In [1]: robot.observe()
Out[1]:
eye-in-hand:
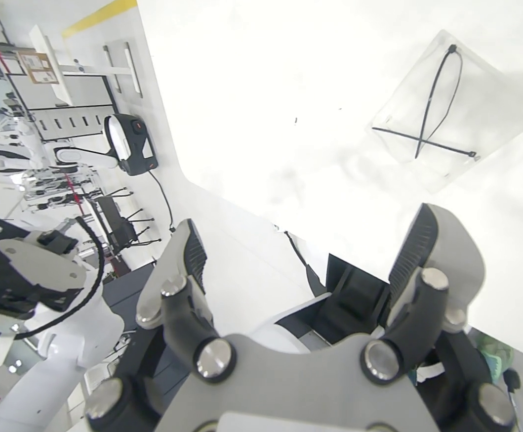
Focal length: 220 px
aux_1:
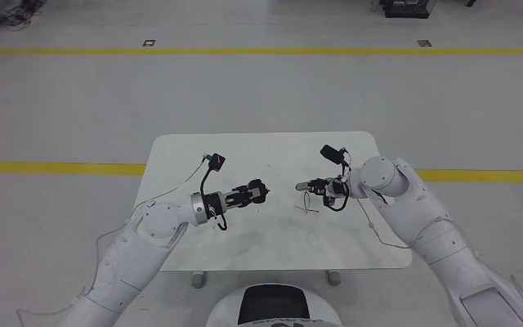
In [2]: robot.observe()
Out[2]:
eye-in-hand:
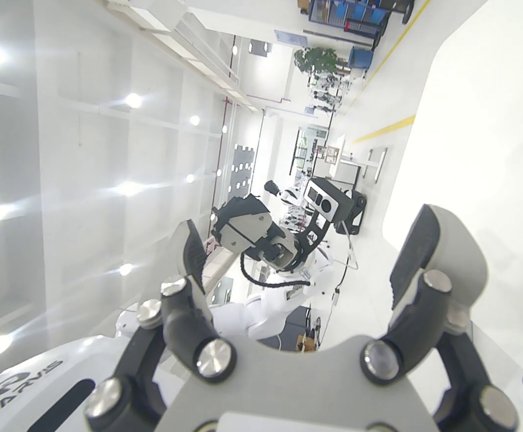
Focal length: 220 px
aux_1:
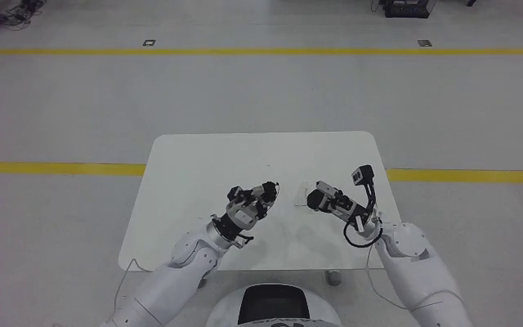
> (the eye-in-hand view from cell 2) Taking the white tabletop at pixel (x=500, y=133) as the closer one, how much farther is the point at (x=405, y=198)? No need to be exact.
27 centimetres farther.
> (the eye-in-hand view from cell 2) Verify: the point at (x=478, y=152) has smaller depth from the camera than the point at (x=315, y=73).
yes
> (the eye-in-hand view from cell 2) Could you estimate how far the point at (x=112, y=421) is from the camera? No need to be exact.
7 centimetres.
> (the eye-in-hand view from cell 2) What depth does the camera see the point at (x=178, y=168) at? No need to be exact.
The camera is 666 centimetres from the point at (x=178, y=168).
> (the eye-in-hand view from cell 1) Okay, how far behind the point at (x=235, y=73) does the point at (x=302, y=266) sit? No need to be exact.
Something like 122 centimetres.
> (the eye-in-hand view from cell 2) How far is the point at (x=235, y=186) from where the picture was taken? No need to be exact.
It's about 841 centimetres away.
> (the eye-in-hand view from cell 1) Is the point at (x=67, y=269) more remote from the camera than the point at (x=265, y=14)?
no
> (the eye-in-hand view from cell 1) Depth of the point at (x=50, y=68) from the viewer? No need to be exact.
Depth: 210 centimetres.
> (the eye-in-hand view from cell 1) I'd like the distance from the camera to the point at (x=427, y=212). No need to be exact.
That's 8 centimetres.
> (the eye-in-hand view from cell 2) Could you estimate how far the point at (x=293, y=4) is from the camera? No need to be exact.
It's 385 centimetres away.
